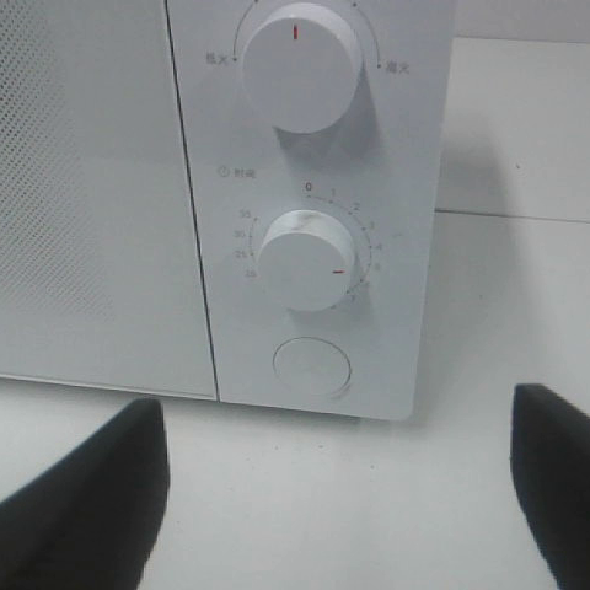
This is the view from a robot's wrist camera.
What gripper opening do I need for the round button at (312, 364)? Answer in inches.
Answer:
1.4 inches
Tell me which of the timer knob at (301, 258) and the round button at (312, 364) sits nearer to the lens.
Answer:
the timer knob
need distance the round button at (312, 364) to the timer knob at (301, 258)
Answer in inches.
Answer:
2.7 inches
